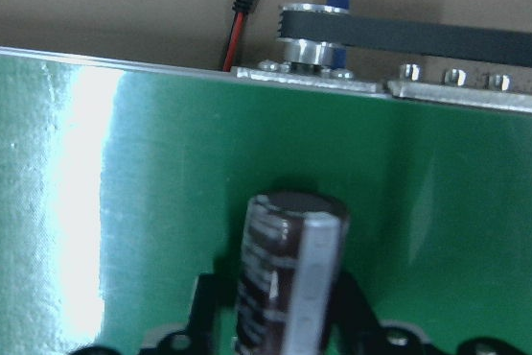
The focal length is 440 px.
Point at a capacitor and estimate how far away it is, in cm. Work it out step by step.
Pixel: (294, 230)
Edges: (240, 274), (331, 286)
Apparent size = sqrt((331 - 240)**2 + (286 - 274)**2) = 92 px
Actual size ~ 2.8 cm
Depth = focal length * actual size / apparent size = 440 * 2.8 / 92 = 13.4 cm
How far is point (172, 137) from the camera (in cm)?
15.0
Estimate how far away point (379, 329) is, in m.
0.115
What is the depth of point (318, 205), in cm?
13.4
